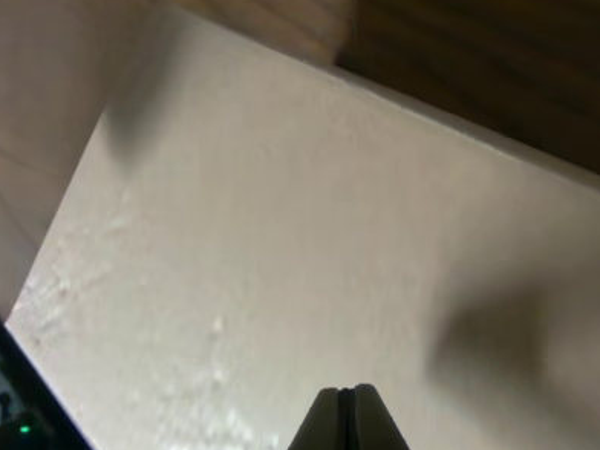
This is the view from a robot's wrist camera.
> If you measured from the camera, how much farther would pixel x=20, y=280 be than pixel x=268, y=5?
In this image, pixel x=20, y=280 is behind pixel x=268, y=5 by roughly 26.6 cm.
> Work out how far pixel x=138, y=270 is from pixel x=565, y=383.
Pixel x=138, y=270 and pixel x=565, y=383 sit about 12.6 cm from each other.
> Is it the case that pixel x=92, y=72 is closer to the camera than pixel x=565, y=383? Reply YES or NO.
NO
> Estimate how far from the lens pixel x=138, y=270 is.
The camera sees pixel x=138, y=270 at a depth of 16.3 cm.
